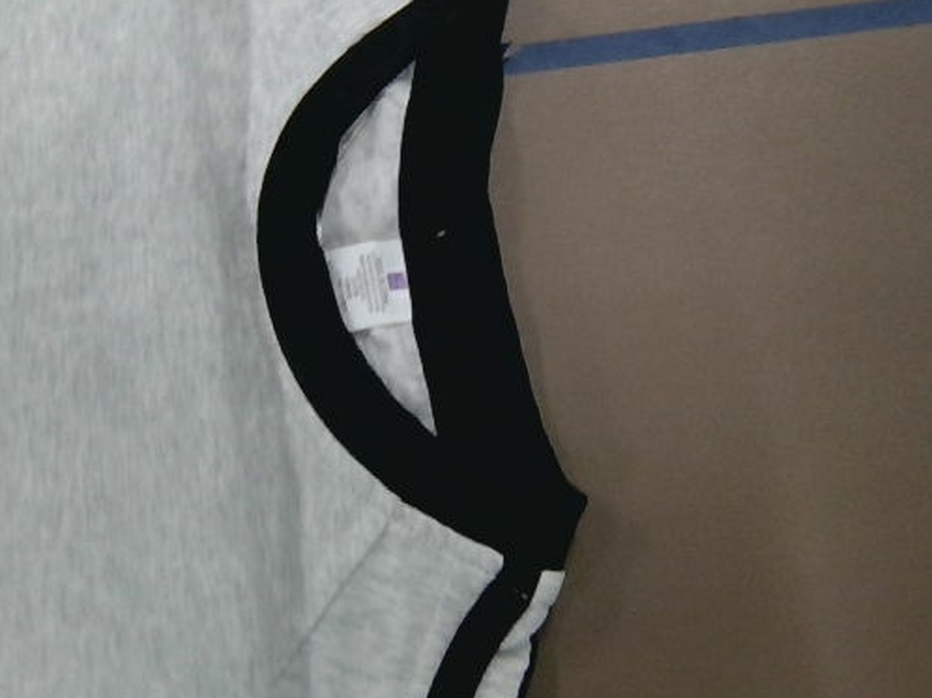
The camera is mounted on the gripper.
1. Find the true width of the white label.
a) 4 centimeters
b) 2 centimeters
c) 1 centimeter
b)
2. please estimate depth for the black collar
a) 3 centimeters
b) 6 centimeters
c) 12 centimeters
d) 26 centimeters
d)
3. Can you estimate how far the white label at [367, 292] is from the black collar at [287, 231]?
a) 6 centimeters
b) 3 centimeters
b)
